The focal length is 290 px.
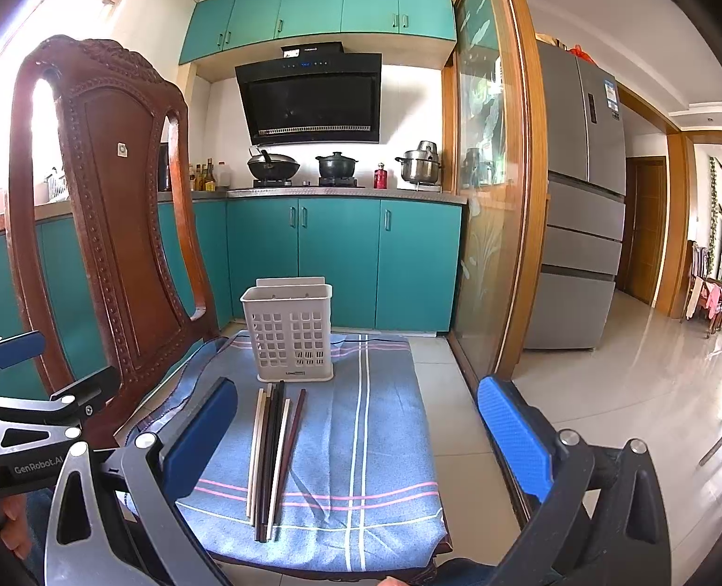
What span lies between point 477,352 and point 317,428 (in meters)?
0.97

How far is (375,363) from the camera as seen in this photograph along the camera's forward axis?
52.3 centimetres

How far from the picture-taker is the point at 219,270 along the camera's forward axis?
4.709ft

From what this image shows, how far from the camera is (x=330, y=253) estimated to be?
150.3 centimetres

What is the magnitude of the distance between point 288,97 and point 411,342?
5.524 feet

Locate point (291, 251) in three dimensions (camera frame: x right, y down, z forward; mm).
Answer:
(-369, -221, 1507)

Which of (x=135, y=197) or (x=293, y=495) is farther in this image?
(x=135, y=197)

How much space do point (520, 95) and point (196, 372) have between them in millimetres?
1178

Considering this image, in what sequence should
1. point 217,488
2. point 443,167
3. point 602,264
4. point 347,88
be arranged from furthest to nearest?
1. point 443,167
2. point 347,88
3. point 602,264
4. point 217,488

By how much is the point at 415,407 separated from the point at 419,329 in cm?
123.9

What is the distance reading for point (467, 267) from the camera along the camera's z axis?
1387 mm

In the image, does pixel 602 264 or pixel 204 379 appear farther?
pixel 602 264

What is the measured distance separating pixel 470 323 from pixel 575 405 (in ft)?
2.22

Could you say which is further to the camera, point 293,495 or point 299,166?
point 299,166

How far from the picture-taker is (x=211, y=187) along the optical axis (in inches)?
67.16

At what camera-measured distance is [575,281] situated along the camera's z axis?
4.221ft

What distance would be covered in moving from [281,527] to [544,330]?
1624 millimetres

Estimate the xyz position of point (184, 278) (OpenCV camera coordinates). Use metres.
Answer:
(-0.793, -0.070, 1.128)

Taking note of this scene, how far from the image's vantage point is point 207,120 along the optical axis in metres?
1.71

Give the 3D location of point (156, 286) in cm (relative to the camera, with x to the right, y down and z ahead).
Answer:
(-33.4, -1.2, 38.6)

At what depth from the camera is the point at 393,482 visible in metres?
0.27

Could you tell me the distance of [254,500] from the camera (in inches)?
9.50

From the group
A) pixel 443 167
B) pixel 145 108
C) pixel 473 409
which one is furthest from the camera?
pixel 443 167
